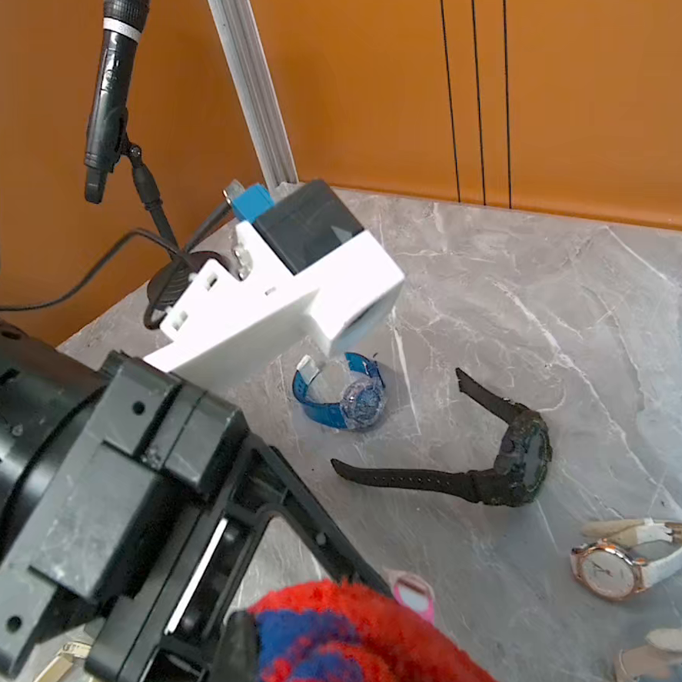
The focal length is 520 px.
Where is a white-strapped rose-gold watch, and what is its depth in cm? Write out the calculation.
Pixel: (613, 572)
Endpoints: (633, 519), (633, 594)
Apparent span = 594 − 519 = 75 px
True span ≈ 4.3 cm
Depth = focal length × true span / apparent span = 520 × 4.3 / 75 = 29.8 cm
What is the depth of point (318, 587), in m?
0.09
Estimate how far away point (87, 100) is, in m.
0.67
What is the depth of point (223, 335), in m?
0.15
